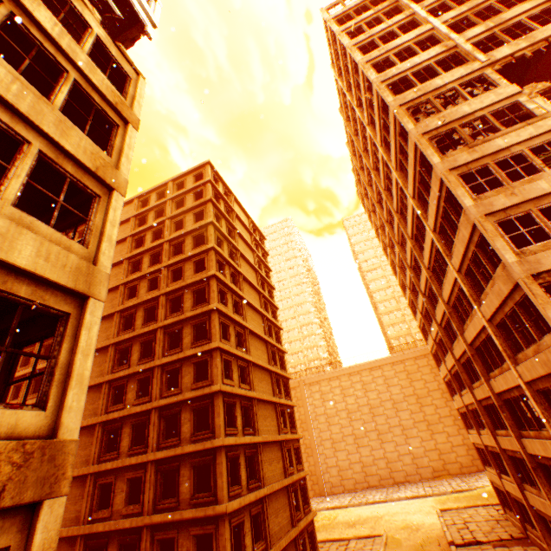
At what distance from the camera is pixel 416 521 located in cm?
2747

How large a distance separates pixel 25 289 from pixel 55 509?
3.10m

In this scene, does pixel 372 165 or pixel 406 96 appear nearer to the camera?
pixel 406 96

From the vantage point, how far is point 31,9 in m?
6.18

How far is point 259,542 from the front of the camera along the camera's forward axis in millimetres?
16986

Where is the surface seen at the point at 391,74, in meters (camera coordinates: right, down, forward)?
(7.47, -13.02, 17.84)

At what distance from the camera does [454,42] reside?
663 inches

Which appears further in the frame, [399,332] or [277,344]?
[399,332]

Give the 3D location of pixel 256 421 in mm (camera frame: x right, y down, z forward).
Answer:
(-1436, 11201, 21343)

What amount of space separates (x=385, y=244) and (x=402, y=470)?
3578 cm

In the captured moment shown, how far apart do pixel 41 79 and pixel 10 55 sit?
0.64 meters

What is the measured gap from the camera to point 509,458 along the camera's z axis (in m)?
18.4

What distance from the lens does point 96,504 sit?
17.9m

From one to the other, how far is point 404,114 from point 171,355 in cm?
2225

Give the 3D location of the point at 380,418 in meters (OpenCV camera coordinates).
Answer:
(18.07, 24.60, 47.67)

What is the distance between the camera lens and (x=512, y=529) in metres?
21.6

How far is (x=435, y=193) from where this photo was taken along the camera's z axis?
1469cm

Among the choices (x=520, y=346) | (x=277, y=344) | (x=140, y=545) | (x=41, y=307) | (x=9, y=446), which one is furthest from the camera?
(x=277, y=344)

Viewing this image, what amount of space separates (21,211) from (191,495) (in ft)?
58.2

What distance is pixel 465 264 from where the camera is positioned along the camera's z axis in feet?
47.3

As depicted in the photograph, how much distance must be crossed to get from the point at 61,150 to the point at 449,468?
56651 millimetres

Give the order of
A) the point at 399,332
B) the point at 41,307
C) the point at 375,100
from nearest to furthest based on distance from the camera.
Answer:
the point at 41,307 < the point at 375,100 < the point at 399,332

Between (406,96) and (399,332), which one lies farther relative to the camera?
(399,332)
